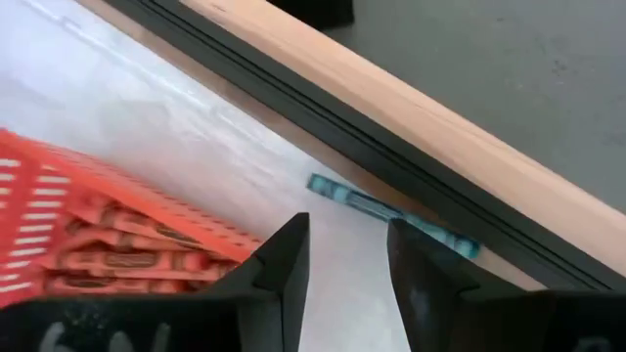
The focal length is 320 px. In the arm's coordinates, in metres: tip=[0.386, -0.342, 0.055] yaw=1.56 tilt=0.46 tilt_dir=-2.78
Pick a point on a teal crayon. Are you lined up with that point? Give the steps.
Teal crayon: at (327, 187)
Spot straight below the gripper: (355, 220)
Error right in the image ~ -0.014 m
Error up in the image ~ 0.017 m
Image right, in the arm's axes = (cos(yaw), sin(yaw)) = (cos(1.56), sin(1.56)) = (0.011, 1.000)
Image up, in the arm's axes = (-sin(yaw), cos(yaw)) = (-1.000, 0.011)
Move = error right * image right + error up * image up = -0.014 * (0.011, 1.000) + 0.017 * (-1.000, 0.011) = (-0.017, -0.014) m
New position = tip + move = (0.386, -0.342) + (-0.017, -0.014) = (0.369, -0.356) m
Distance to move = sqrt((-0.017)**2 + (-0.014)**2) = 0.022 m
Lined up (within 0.02 m)? 0.022 >= 0.02, so no
